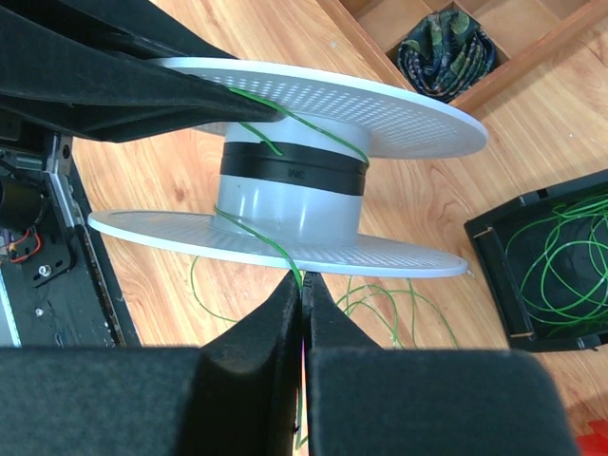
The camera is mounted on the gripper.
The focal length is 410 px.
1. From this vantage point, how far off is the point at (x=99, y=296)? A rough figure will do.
around 50 centimeters
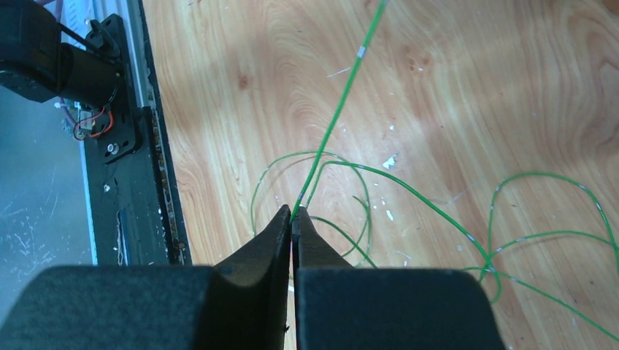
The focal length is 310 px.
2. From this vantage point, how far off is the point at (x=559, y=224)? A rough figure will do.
around 20 centimeters
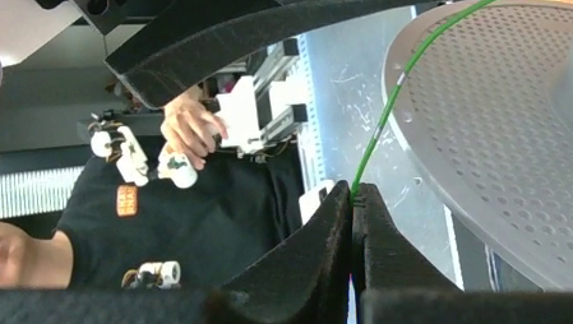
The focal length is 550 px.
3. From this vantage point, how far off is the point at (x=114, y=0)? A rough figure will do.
around 16 centimeters
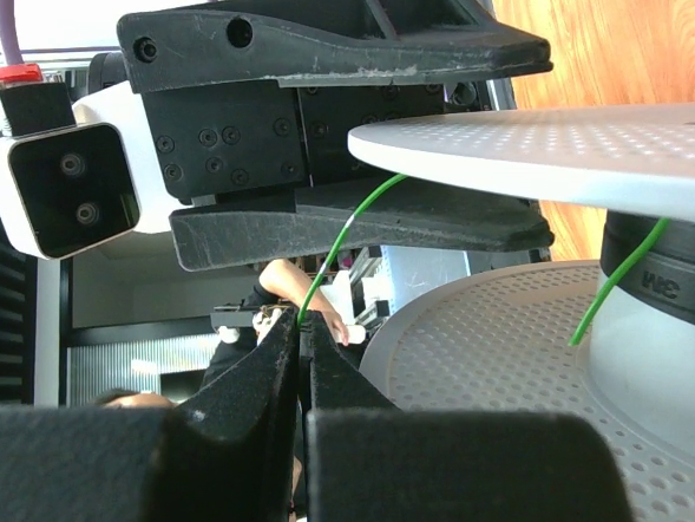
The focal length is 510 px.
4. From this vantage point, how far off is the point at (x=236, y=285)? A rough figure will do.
around 416 centimeters
